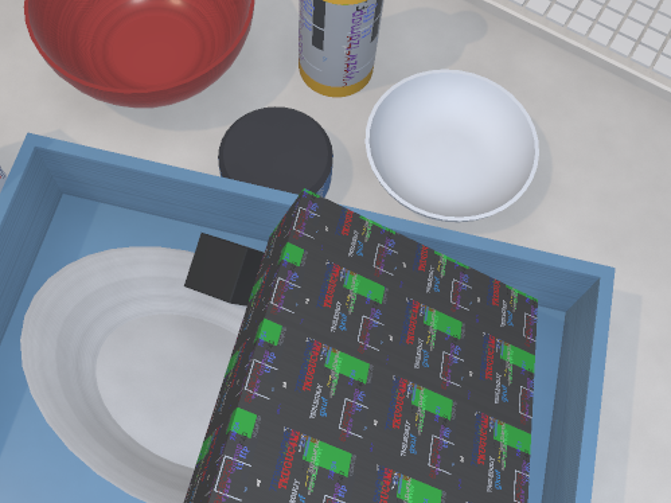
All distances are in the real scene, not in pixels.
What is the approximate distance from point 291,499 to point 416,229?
216 mm

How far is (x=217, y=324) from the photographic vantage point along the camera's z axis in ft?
1.805

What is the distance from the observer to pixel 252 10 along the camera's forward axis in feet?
1.953

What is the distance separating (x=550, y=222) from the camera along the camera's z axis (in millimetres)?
616

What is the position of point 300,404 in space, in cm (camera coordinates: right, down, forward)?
(-1.7, 7.5, 39.5)

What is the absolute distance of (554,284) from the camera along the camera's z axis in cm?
54.6

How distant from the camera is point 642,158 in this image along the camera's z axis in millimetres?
642

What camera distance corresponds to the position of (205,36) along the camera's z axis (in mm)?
660

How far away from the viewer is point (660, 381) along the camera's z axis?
57.3 centimetres

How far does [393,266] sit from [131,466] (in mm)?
180

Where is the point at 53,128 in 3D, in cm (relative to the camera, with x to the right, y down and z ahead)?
(-22.3, -9.7, 62.8)

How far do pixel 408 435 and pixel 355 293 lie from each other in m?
0.081

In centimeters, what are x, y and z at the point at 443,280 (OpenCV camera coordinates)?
(6.3, 1.7, 47.8)

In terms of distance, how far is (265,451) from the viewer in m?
0.374

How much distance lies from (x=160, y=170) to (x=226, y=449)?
232 millimetres

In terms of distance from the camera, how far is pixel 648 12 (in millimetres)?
676

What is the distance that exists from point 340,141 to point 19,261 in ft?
0.841
